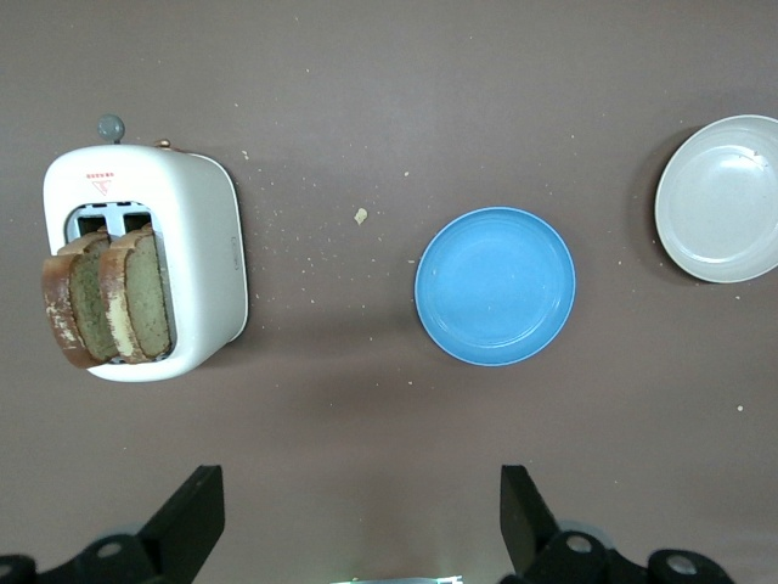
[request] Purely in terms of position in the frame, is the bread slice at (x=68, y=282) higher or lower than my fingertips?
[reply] higher
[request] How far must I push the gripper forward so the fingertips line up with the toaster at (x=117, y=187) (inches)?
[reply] roughly 10.3 in
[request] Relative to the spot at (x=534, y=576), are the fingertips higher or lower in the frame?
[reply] higher
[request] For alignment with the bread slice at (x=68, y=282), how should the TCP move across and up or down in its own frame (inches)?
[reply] 9.6 in to the left, then 2.2 in up
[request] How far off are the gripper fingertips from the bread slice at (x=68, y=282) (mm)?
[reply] roughly 322 mm
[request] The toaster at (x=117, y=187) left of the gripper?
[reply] yes
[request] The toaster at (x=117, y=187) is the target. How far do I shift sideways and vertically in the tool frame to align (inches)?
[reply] 9.2 in to the left, then 5.4 in up
